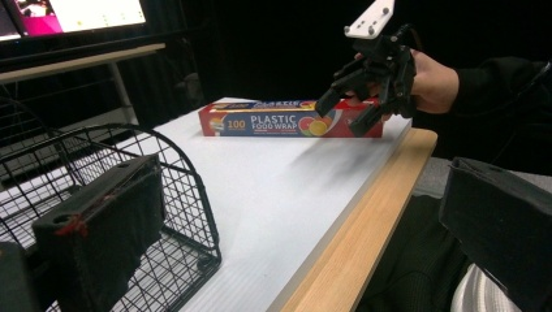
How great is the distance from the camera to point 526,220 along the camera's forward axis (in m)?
0.06

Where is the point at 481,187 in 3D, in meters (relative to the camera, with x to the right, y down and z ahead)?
(0.051, 0.008, 0.070)

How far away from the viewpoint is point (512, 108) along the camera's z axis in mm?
382

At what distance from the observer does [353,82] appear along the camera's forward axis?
1.297ft

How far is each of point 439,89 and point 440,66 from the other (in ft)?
0.11

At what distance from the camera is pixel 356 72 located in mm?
400

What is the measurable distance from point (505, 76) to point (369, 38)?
195 mm

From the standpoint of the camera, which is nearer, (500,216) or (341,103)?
(500,216)

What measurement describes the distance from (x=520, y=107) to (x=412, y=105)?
13.6cm

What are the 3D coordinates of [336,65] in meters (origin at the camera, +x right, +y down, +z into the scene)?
(0.231, -0.347, 1.080)

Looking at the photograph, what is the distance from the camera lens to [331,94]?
409mm

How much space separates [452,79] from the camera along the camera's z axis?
1.254 ft

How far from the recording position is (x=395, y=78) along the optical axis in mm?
346

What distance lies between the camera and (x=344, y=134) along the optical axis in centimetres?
48.4

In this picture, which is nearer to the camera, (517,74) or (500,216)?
(500,216)

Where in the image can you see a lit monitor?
(78, 14)
